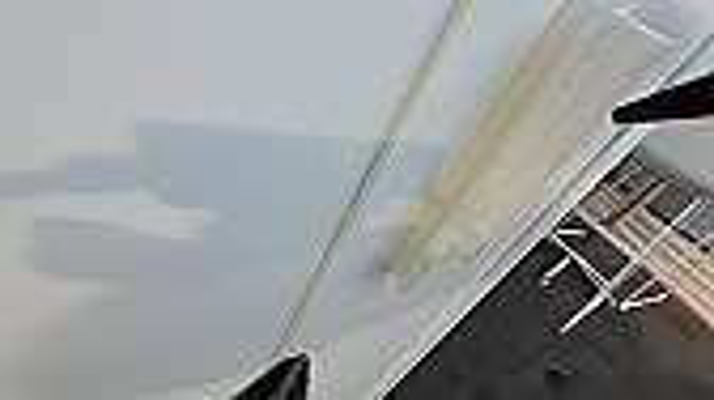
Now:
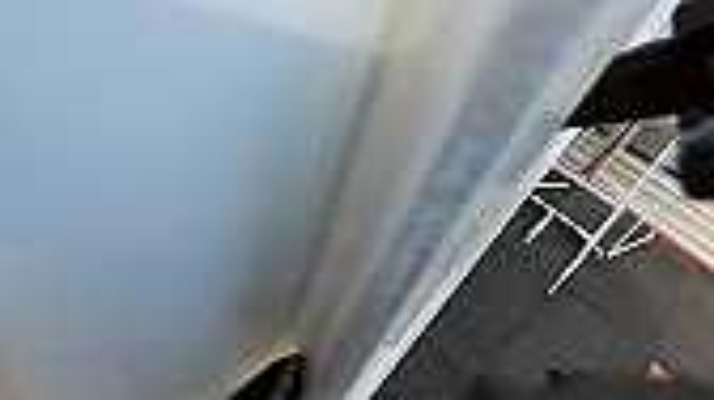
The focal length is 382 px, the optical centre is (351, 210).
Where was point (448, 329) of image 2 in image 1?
[461, 349]
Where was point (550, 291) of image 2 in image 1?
[562, 331]
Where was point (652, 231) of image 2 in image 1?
[665, 291]
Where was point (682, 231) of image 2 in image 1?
[694, 295]
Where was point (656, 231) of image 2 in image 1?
[669, 292]
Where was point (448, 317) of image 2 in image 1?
[461, 337]
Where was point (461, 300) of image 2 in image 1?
[474, 322]
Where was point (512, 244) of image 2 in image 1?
[528, 281]
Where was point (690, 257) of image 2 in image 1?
[700, 321]
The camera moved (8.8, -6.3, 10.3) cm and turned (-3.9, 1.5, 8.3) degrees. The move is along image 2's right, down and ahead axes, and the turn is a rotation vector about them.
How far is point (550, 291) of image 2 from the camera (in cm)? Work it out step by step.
In image 1: (562, 331)
Lens distortion: small
With the camera's turn undone = (562, 331) rotated by (3.9, -1.5, -8.3) degrees = (559, 272)
Disparity in y = 272 - 291 = -19 px
Pixels from centre = 272 - 210 = 62 px
Depth = (focal length * move down - pixels from centre * move ahead) / disparity = (382 * (-6.3) - 62 * 10.3) / (-19) = (-2406.6 - 638.6) / (-19) = -3045.2 / (-19) = 160.3 cm
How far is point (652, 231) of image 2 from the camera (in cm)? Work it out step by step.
In image 1: (665, 291)
Lens distortion: small
With the camera's turn undone = (665, 291) rotated by (3.9, -1.5, -8.3) degrees = (652, 219)
Disparity in y = 219 - 231 = -12 px
Pixels from centre = 219 - 210 = 9 px
Depth = (focal length * move down - pixels from centre * move ahead) / disparity = (382 * (-6.3) - 9 * 10.3) / (-12) = (-2406.6 - 92.7) / (-12) = -2499.3 / (-12) = 208.3 cm
